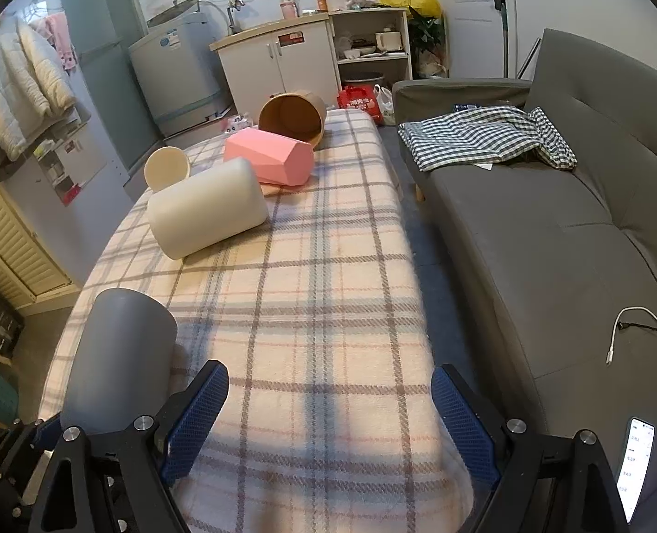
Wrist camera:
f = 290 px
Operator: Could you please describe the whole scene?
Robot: A table covered with a plaid cloth holds several cups and containers lying on their sides, in grey, white, pink, cream and brown. To the right is a grey sofa with a black-and-white checked cloth, a white cable and a lit phone on it. White cabinets and shelves stand in the background, and two black gripper jaws with blue pads reach in from the bottom.
Operator: what depth is point column 374, row 240 at
A rough figure will do. Don't use digits.
Robot: nine inches
Operator: Find the distance between point column 161, row 100 and the camera. A rough figure will do. Don't use digits.
Robot: fifty-seven inches
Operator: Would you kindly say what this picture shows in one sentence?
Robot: It shows a home interior seen from behind black gripper jaws, with several containers lying on a cloth-covered table beside a sofa.
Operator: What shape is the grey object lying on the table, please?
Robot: Roughly cylindrical, with rounded edges.
Operator: which one closer to camera, the grey sofa at column 562, row 254 or the checked cloth at column 484, row 138?
Robot: the grey sofa
